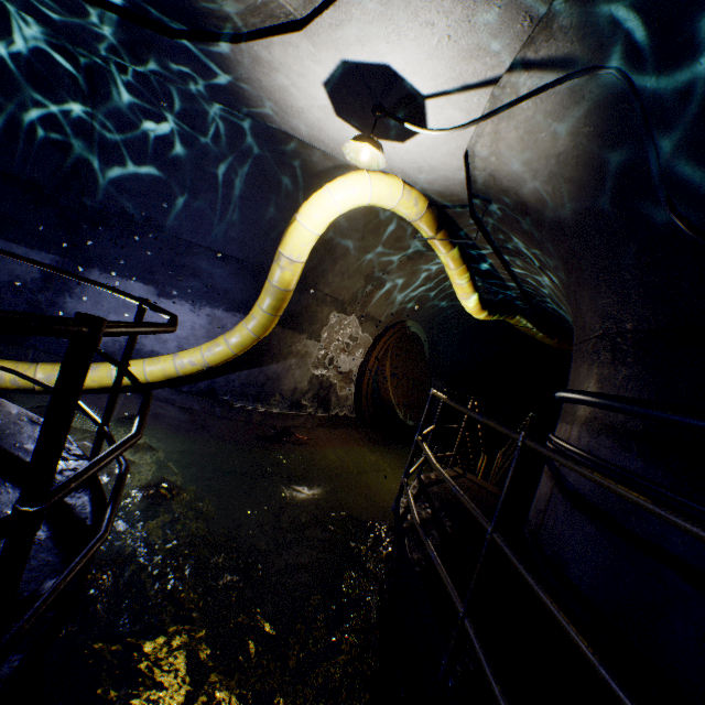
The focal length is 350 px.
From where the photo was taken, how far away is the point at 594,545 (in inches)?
106

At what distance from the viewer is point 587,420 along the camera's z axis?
10.4 ft

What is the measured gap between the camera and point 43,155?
528cm

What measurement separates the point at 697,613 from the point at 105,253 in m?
7.85

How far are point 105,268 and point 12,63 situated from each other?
269 centimetres

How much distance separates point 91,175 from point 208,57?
3.26 meters

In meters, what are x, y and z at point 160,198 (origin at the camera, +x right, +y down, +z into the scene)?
(-3.13, -2.50, 5.75)

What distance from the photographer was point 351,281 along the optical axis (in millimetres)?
7191

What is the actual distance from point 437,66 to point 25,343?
7.02 metres

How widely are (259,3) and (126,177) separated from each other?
3908mm

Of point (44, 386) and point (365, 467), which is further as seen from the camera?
point (365, 467)

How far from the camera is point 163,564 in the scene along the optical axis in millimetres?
2936

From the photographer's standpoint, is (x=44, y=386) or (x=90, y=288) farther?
(x=90, y=288)

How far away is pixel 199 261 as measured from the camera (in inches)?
240

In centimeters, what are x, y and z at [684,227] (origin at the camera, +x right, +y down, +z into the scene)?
(182, -69, 194)

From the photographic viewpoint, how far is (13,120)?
4.97 meters

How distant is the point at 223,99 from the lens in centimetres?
427

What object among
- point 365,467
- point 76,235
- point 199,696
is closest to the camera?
point 199,696

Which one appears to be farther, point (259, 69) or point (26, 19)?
point (26, 19)

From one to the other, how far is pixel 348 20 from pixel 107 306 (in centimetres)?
556

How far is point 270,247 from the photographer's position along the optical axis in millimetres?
6121

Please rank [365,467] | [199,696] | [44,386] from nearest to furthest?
[199,696] < [44,386] < [365,467]

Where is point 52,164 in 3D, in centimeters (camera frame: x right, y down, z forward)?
(-456, -286, 536)
